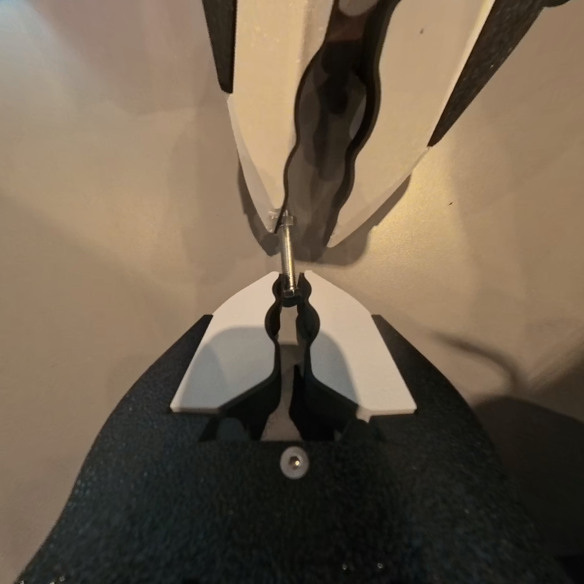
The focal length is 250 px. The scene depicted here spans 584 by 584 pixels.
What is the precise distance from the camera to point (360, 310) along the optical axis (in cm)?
9.9

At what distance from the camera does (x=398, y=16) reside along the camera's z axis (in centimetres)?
6.8

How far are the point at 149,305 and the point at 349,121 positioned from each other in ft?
0.544

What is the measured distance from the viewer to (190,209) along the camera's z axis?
0.154 metres

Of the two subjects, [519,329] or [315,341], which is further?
[519,329]

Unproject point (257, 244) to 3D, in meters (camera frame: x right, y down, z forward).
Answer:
(-0.021, -0.029, 0.150)

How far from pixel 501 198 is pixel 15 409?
0.339 metres

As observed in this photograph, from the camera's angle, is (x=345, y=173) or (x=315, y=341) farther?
(x=345, y=173)

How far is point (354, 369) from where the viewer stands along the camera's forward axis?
0.074m

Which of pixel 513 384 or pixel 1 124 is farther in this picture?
pixel 1 124

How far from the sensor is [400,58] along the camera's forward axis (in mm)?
74

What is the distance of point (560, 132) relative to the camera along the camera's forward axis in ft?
0.422

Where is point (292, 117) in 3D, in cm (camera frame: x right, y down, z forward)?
(0.0, -6.0, 8.5)

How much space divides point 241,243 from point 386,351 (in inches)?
4.20

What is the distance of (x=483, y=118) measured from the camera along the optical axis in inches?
5.22

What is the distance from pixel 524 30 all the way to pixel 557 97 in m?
0.098

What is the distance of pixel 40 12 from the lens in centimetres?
15.9

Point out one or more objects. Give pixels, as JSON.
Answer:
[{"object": "small nut", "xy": [288, 218]}]
